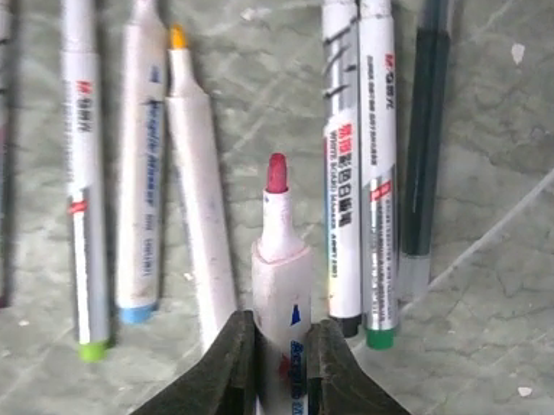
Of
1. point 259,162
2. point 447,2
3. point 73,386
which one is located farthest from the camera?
point 73,386

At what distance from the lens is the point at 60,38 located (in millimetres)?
200

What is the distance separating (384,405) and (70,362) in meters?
0.163

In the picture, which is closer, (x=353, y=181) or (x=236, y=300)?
(x=353, y=181)

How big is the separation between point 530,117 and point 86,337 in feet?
0.516

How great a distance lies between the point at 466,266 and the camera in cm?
19.5

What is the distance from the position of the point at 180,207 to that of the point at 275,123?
4.1 centimetres

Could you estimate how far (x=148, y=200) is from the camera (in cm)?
19.8

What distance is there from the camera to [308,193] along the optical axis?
0.199m

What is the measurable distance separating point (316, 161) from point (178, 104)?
0.146 feet

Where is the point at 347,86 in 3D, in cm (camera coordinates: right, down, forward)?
(2.0, -3.4, 18.1)

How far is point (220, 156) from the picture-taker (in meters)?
0.200

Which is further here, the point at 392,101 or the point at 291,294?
the point at 392,101

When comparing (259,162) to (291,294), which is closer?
(291,294)

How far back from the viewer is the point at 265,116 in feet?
0.642

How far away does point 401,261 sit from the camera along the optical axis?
19.2 cm

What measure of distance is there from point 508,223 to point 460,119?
0.036m

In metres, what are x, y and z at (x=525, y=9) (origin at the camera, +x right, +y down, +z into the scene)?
(0.071, -0.056, 0.178)

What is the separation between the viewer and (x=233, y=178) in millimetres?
201

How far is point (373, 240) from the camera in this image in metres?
0.188

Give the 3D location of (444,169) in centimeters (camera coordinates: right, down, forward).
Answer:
(5.1, -1.1, 19.0)

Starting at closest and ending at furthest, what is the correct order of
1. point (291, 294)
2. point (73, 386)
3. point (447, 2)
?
1. point (291, 294)
2. point (447, 2)
3. point (73, 386)

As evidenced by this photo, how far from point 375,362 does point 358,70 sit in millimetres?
95
